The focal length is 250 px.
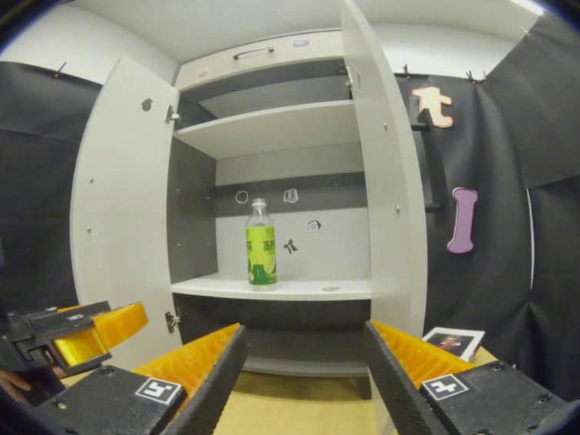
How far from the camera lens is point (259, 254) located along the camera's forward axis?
507 mm

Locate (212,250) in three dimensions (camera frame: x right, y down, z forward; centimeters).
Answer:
(-25.4, 11.9, 76.9)

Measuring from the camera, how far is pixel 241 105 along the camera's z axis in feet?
2.34

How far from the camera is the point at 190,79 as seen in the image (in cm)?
55.4

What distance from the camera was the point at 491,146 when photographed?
0.76m

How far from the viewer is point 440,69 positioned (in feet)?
2.87

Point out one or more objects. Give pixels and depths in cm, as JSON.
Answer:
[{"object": "open doors", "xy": [118, 208], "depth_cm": 40.7}, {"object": "shelf", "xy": [303, 288], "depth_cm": 51.7}, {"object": "bottle", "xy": [259, 243], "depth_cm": 50.9}]

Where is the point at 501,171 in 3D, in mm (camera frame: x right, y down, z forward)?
(888, -239, 738)

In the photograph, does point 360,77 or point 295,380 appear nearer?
point 360,77

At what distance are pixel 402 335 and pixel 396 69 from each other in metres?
1.34

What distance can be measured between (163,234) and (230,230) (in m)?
0.27

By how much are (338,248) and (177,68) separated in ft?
2.65

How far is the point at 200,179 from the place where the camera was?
28.24 inches

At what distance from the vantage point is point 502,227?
2.411 ft

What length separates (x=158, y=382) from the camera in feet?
0.21

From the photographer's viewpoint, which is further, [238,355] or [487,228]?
[487,228]

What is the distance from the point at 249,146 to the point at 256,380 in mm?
802

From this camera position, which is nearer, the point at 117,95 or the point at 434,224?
the point at 117,95
